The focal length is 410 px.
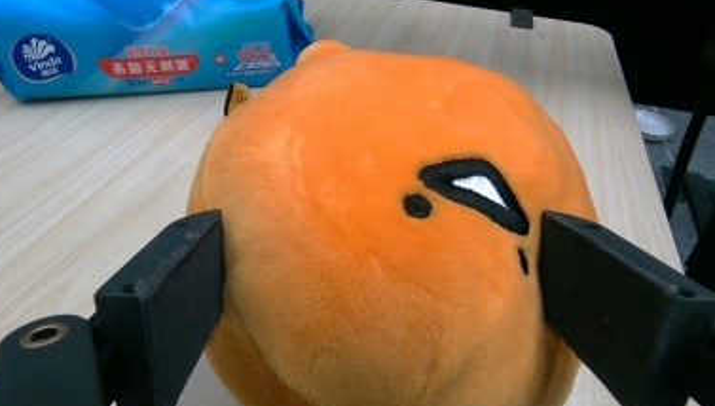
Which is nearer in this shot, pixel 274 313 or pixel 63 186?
pixel 274 313

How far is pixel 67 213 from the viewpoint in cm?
20.0

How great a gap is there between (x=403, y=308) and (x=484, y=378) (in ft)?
0.063

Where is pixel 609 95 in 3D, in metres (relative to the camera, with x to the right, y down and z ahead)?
(0.190, -0.081, 0.315)

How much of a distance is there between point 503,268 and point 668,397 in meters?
0.030

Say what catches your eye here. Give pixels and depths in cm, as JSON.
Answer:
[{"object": "blue pack", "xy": [131, 36], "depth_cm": 25.0}, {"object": "plush toy", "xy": [368, 243], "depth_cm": 7.6}]

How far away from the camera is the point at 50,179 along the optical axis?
8.54 inches

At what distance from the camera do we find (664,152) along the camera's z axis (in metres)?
1.408

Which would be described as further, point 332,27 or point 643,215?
point 332,27

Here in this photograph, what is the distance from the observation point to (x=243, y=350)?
80mm

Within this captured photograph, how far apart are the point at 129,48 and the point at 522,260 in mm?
268

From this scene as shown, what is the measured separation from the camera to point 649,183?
0.243 meters

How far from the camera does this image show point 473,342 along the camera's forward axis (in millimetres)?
73

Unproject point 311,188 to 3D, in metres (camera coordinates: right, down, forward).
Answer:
(-0.009, -0.003, 0.080)

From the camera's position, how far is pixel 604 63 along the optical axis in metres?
0.357

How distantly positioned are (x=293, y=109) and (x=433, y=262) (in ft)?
0.150

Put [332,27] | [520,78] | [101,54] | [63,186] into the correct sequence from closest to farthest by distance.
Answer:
[63,186] → [101,54] → [520,78] → [332,27]

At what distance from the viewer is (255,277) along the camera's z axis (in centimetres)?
7.8
